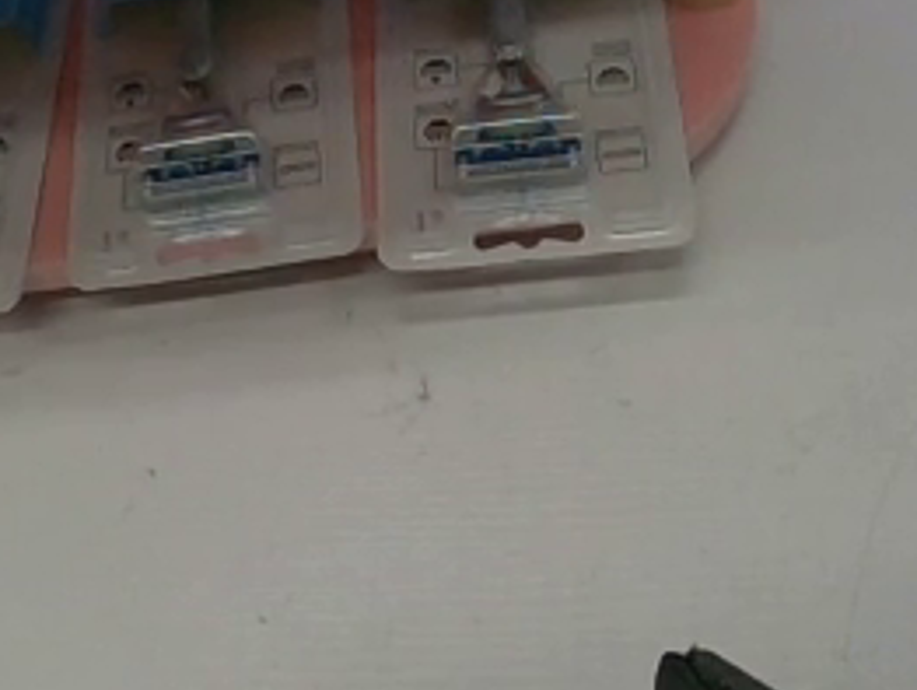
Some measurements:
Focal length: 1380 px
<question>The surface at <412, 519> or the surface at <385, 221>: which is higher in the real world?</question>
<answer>surface at <385, 221></answer>
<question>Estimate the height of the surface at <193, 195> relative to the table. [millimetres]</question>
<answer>33</answer>
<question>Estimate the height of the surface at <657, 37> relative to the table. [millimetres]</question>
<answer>31</answer>
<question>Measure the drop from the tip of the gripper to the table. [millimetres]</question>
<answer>255</answer>
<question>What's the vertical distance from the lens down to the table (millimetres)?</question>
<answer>392</answer>
